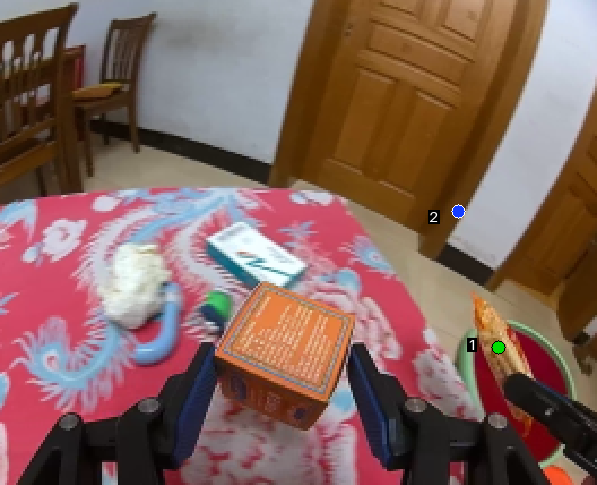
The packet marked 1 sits 14.0 cm from the camera.
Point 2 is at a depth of 124.0 cm.
